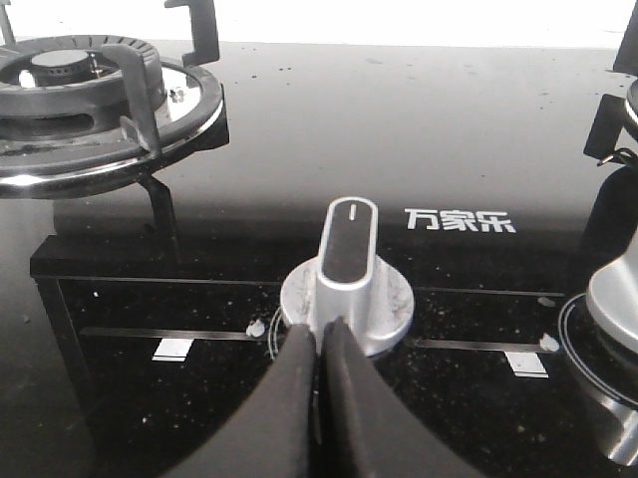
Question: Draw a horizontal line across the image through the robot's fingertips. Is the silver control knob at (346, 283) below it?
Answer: no

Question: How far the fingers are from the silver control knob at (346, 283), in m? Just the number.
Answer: 0.021

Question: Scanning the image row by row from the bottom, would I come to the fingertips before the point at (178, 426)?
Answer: no

